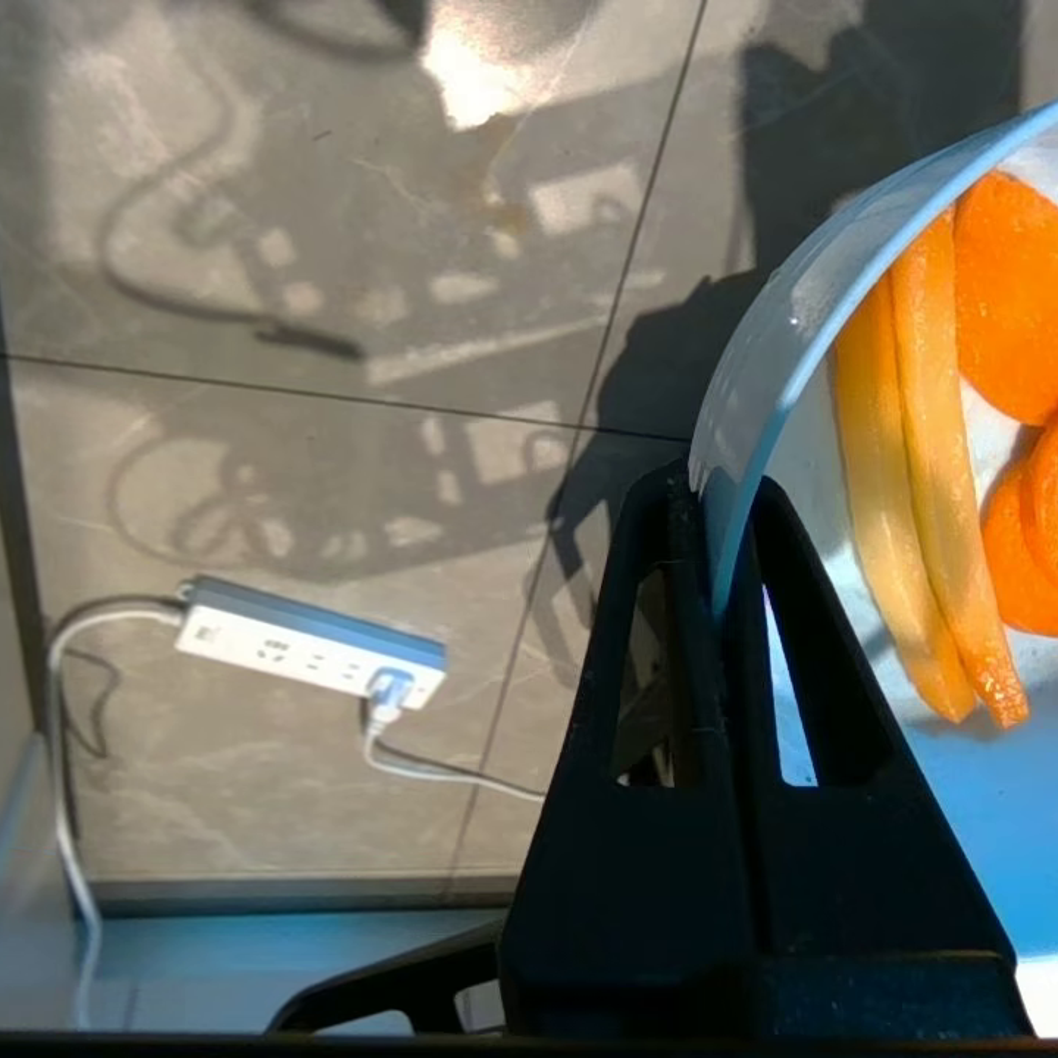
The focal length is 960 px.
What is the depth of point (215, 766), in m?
0.90
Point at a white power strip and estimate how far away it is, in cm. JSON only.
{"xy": [250, 629], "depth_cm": 75.1}
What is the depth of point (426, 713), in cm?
89.8
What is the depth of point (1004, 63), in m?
0.59
